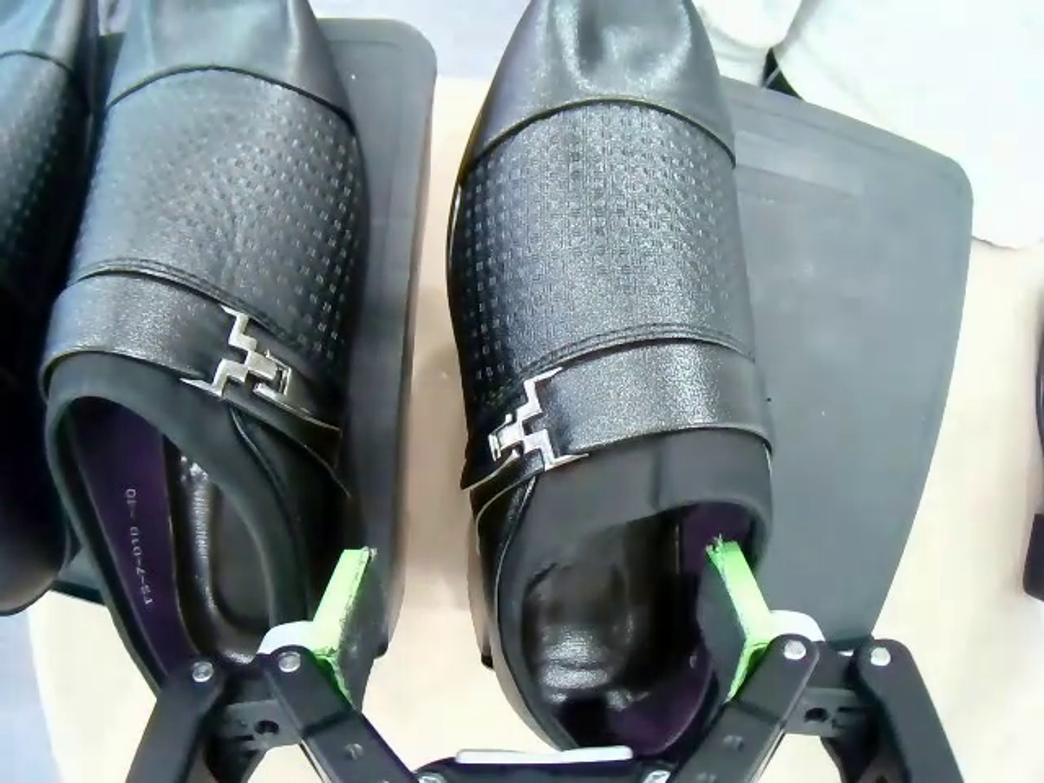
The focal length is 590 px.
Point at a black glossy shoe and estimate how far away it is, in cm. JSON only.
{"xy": [599, 302], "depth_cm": 14.0}
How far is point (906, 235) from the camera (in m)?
0.214
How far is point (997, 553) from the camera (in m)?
0.343
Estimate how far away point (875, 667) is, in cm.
8.2
